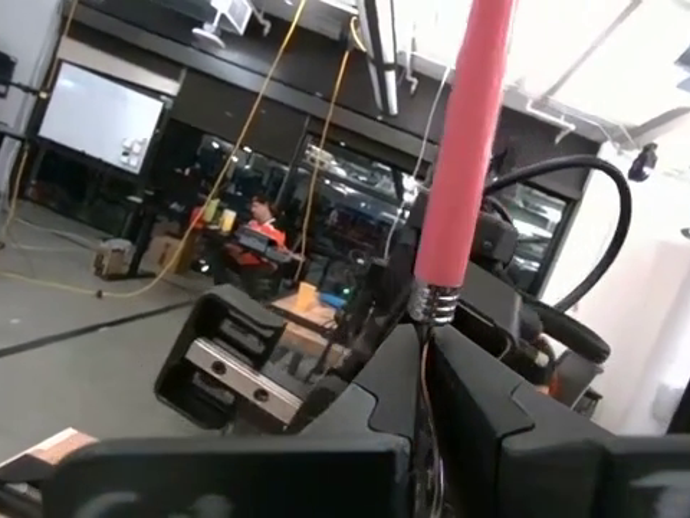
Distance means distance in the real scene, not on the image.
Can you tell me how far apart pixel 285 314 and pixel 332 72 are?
11.536 feet

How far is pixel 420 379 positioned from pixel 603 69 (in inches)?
167.37

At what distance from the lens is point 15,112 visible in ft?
13.036

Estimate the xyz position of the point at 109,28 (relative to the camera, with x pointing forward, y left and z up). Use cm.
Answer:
(479.6, 232.9, 229.4)

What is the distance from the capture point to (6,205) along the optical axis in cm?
474.5

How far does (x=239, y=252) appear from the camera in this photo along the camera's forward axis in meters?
3.976

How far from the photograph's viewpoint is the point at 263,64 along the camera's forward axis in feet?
15.611

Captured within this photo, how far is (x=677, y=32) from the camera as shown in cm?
276.2

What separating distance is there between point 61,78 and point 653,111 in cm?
552.9

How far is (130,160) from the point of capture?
4.845 meters

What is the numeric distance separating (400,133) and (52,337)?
136.05 inches

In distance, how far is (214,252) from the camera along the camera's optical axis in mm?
4206

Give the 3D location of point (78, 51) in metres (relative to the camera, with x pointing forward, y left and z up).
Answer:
(4.819, 2.644, 2.067)

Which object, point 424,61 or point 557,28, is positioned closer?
point 557,28

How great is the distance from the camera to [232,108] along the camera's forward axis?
476.2 centimetres

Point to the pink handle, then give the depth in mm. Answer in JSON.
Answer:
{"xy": [469, 131], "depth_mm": 91}

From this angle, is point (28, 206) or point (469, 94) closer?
point (469, 94)

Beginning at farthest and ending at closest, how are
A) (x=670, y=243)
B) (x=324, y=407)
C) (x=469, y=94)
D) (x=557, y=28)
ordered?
(x=670, y=243)
(x=557, y=28)
(x=324, y=407)
(x=469, y=94)
